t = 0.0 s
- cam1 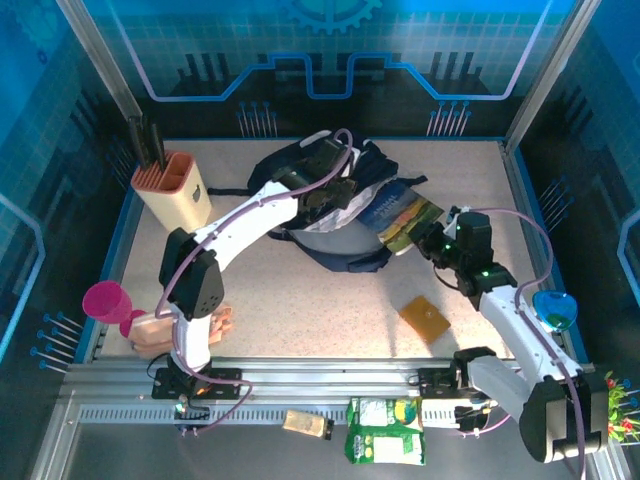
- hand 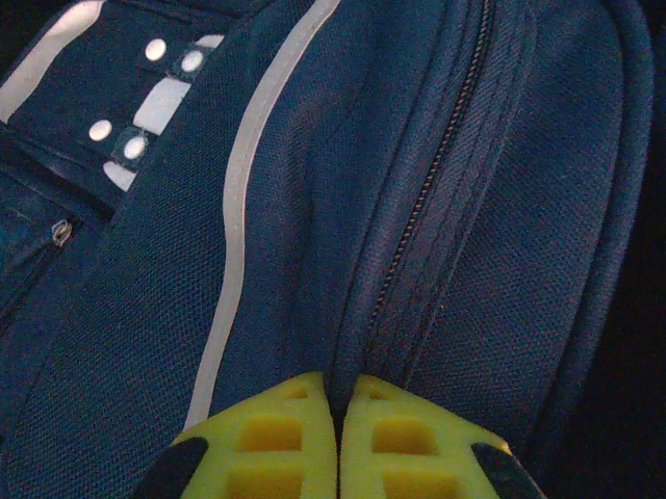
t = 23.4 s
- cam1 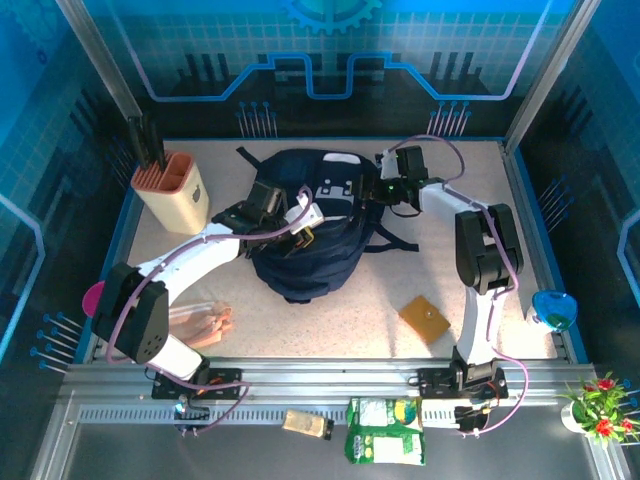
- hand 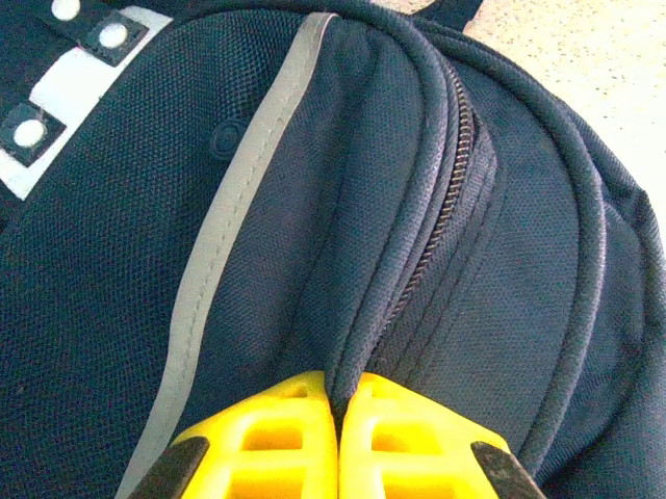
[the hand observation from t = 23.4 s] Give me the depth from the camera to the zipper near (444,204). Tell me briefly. Somewhere near 9.0 centimeters.
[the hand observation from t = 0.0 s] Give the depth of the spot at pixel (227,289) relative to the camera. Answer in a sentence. I'd say 11.4 centimeters.
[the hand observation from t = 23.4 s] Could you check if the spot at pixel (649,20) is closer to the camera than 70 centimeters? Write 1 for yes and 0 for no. 1
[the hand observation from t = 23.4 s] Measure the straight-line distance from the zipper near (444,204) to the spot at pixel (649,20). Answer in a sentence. That's roughly 30.1 centimeters.
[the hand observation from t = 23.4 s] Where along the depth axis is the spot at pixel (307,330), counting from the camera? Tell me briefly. 10.1 centimeters.
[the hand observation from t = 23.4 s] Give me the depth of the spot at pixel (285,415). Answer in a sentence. Its depth is about 7.1 centimeters.
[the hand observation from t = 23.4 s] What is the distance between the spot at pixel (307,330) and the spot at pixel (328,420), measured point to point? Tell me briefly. Around 3.4 centimeters.
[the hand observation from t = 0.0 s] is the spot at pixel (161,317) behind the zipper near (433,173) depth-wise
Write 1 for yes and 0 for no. 1
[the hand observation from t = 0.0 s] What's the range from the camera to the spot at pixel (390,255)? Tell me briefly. Around 8.1 centimeters.
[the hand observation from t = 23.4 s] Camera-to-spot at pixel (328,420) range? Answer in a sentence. I'd say 6.9 centimeters.
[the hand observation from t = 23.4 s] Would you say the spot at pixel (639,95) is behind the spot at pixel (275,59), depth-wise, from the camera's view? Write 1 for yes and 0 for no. 1
